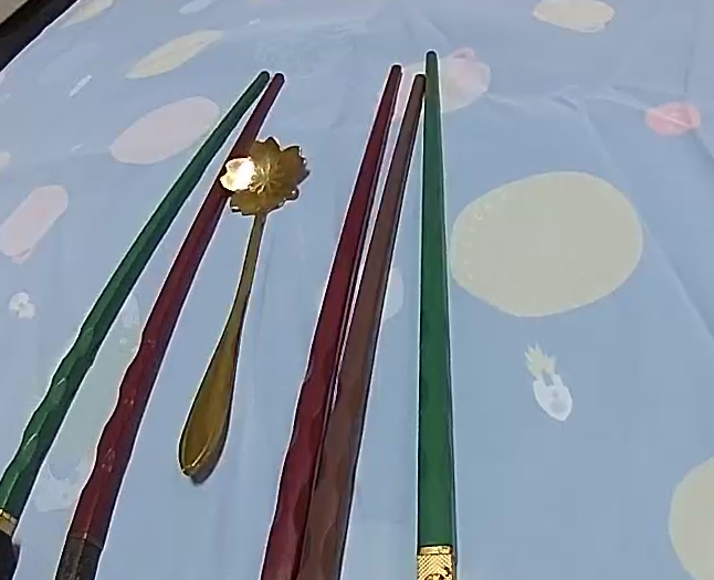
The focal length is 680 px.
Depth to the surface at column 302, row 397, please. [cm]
16 centimeters

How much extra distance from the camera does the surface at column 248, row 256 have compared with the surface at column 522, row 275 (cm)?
3 centimeters

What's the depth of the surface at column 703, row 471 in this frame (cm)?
12 centimeters

